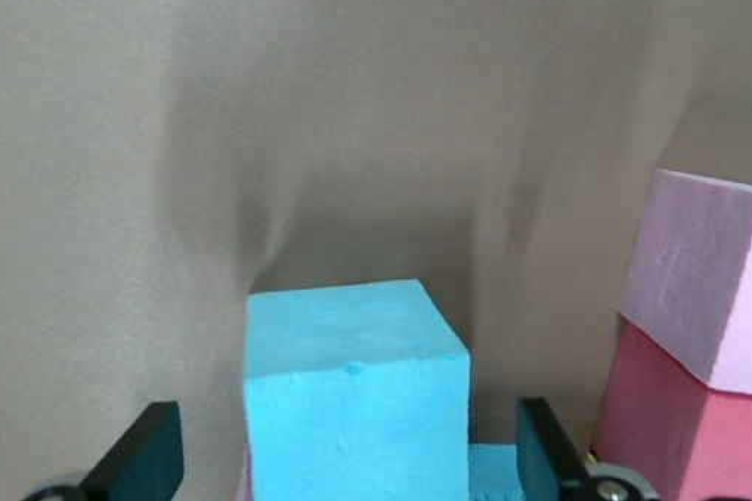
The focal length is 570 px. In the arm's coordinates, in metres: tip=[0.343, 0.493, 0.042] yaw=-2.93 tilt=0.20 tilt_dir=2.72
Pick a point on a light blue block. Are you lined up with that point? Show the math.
Light blue block: at (356, 411)
Going straight down, the gripper lands at: (349, 405)
Gap right in the image ≈ 0.001 m
Gap up in the image ≈ 0.008 m
Image right, in the arm's axes = (cos(yaw), sin(yaw)) = (cos(-2.93), sin(-2.93)) = (-0.978, -0.210)
Image up, in the arm's axes = (-sin(yaw), cos(yaw)) = (0.210, -0.978)
Move = gap right × image right + gap up × image up = 0.001 × (-0.978, -0.210) + 0.008 × (0.210, -0.978) = (0.001, -0.008) m
New position = tip + move = (0.343, 0.493) + (0.001, -0.008) = (0.344, 0.485) m
Distance to move = √(0.001² + (-0.008)²) = 0.008 m
Lined up (within 0.02 m)? 0.008 < 0.02, so yes
